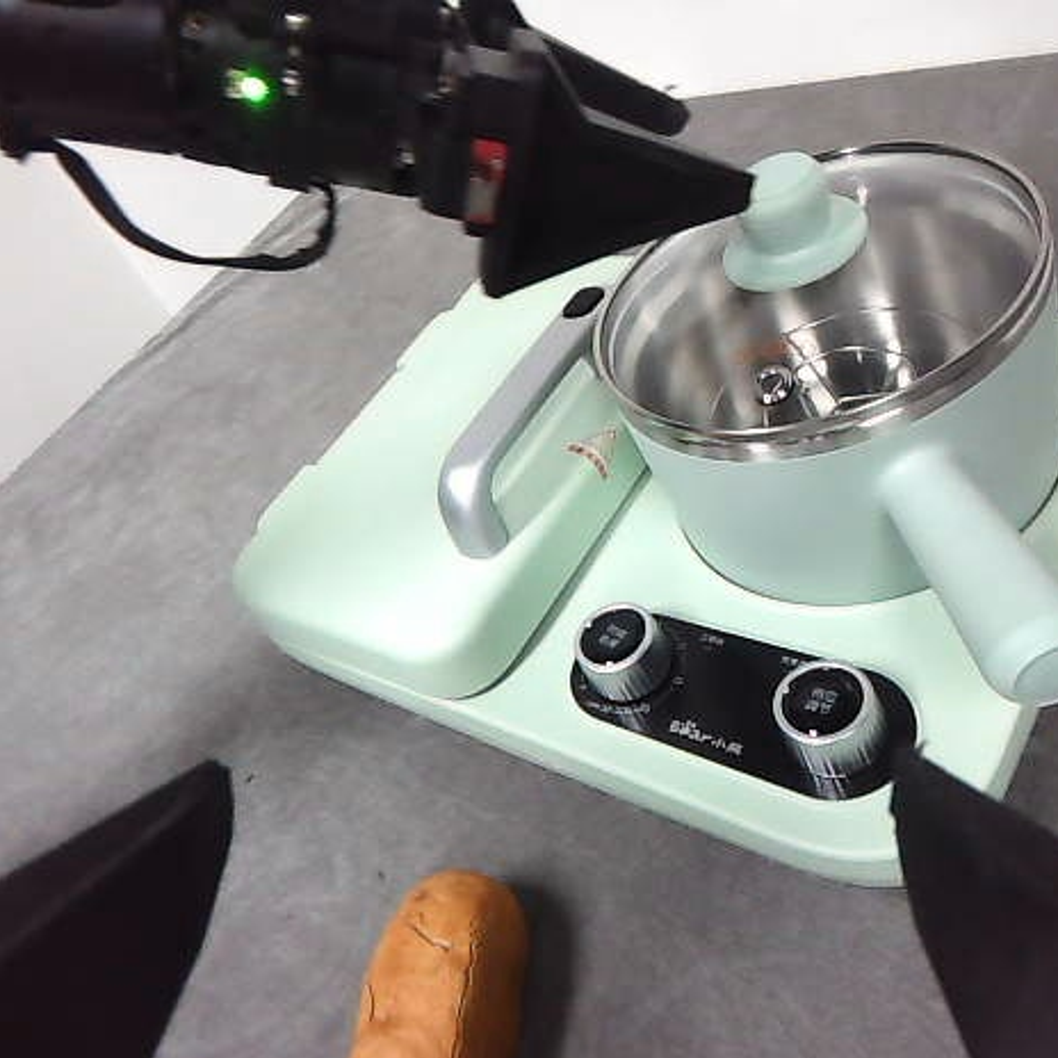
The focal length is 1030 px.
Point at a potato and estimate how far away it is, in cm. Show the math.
Position in the image: (443, 983)
Edges: (367, 975), (519, 1001)
Apparent span = √((519 - 367)² + (1001 - 975)²) = 154 px
Physical span ≈ 5.6 cm
Depth = focal length · physical span / apparent span = 1030 · 5.6 / 154 = 37.5 cm
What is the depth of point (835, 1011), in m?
0.340
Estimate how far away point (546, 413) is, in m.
0.440
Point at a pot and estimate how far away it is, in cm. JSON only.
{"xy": [840, 493], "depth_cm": 33.2}
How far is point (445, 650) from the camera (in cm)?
40.9
